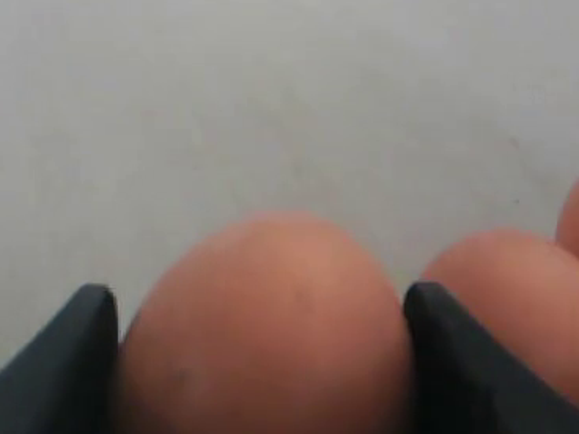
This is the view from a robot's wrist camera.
Question: What depth does the camera see the spot at pixel 518,151 at in metres?
Answer: Roughly 0.293 meters

Question: Work out which of the spot at pixel 219,367 and the spot at pixel 493,52 is closer to the camera.
Answer: The spot at pixel 219,367

Question: For this image, is the spot at pixel 370,423 less than 0.074 meters away from the camera? Write 1 for yes and 0 for no.
Answer: 0

Question: I'd like to know the distance between the spot at pixel 518,151 and the spot at pixel 219,428. Measure in metres.
Answer: Roughly 0.230 meters

